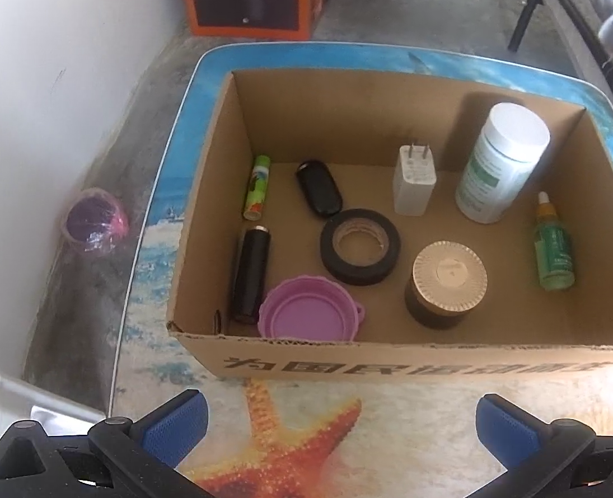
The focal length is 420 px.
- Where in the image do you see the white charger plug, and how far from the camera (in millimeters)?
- (414, 181), 323 mm
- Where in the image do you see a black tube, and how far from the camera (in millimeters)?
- (251, 273), 317 mm
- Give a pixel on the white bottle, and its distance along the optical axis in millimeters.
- (502, 158), 285 mm
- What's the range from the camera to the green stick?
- 362 mm
